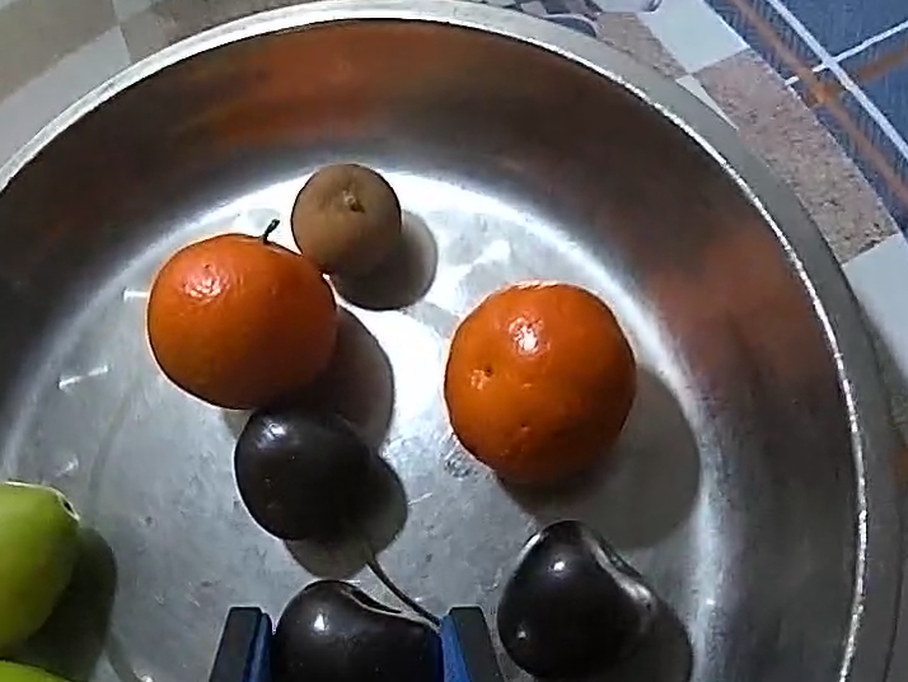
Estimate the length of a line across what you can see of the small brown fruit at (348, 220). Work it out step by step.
Actual span ≈ 2.4 cm
Opposite edges: (308, 180), (387, 259)
Span in the image = √((387 − 308)² + (259 − 180)²) = 112 px
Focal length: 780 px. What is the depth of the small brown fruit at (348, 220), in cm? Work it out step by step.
Depth = focal length × actual span / span in the image = 780 × 2.4 / 112 = 16.7 cm
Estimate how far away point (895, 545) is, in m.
0.10
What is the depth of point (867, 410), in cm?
10.7
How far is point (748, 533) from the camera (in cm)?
13.2
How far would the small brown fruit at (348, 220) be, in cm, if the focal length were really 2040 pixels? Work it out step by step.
Depth = focal length × actual span / span in the image = 2040 × 2.4 / 112 = 43.7 cm
